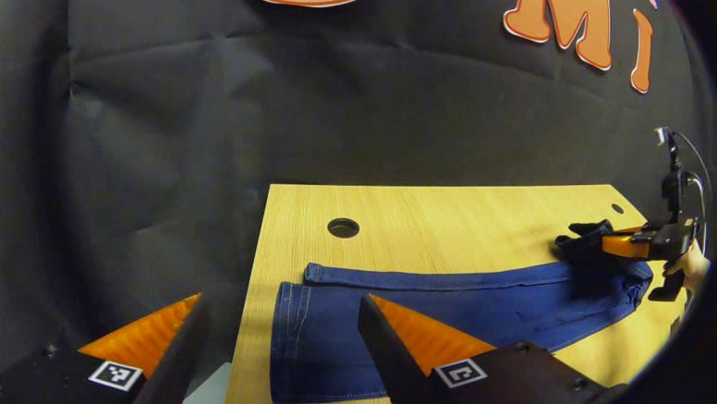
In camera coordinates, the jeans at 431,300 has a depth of 39.8 centimeters.
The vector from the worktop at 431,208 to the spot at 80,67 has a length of 70.8 centimeters.
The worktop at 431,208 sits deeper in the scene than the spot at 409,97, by 10.9 centimeters.
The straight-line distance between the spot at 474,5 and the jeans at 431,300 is 53.2 centimeters.
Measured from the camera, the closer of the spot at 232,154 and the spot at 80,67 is the spot at 80,67.
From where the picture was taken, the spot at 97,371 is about 4.9 centimeters away.
